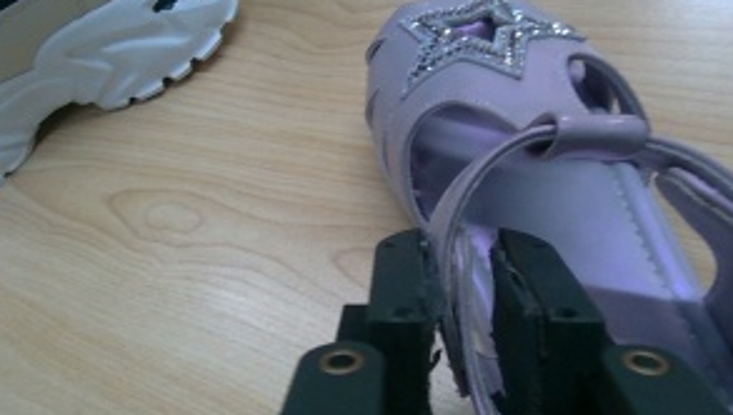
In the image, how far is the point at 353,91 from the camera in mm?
216

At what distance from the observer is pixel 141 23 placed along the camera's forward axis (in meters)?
0.23

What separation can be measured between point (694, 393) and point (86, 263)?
0.631ft

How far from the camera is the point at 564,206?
0.11 m

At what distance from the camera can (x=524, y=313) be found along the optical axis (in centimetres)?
7.6

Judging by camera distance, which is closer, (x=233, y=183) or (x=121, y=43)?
(x=233, y=183)

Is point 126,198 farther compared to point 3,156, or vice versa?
point 3,156

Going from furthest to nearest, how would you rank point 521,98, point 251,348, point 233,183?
point 233,183
point 251,348
point 521,98

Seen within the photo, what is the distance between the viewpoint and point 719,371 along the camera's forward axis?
8.8cm

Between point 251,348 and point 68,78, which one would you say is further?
point 68,78

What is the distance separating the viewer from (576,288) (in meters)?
0.08

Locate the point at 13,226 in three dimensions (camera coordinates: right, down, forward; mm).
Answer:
(-133, 8, 218)

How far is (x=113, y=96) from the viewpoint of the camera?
240 millimetres

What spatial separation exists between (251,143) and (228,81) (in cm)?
4.3

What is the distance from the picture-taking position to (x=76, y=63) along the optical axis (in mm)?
228

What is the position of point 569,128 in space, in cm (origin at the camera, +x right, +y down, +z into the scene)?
(3.4, -1.3, 9.0)

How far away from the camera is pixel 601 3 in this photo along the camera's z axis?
0.692 ft

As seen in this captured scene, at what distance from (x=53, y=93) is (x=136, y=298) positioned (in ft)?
0.35

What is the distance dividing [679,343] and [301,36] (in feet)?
0.67

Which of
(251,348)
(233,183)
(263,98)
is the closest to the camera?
(251,348)

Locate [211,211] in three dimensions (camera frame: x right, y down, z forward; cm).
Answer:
(-5.4, 0.2, 19.6)

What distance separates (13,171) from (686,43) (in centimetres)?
26.8
